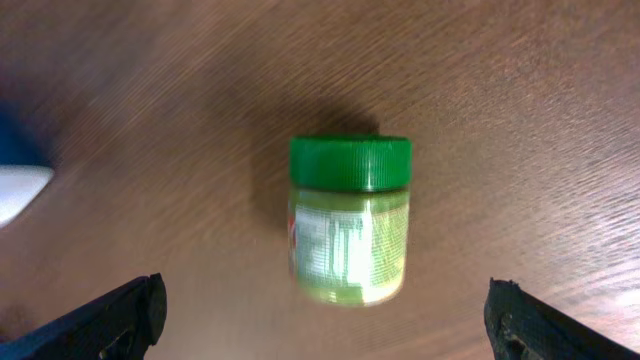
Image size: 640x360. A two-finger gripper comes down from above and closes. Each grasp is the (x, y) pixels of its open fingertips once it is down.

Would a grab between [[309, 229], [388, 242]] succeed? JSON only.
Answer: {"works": false, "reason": "too_narrow"}

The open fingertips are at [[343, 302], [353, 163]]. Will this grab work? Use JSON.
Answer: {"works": false, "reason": "finger_hits_object"}

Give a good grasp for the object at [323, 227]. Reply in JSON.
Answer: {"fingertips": [[278, 205], [427, 216]]}

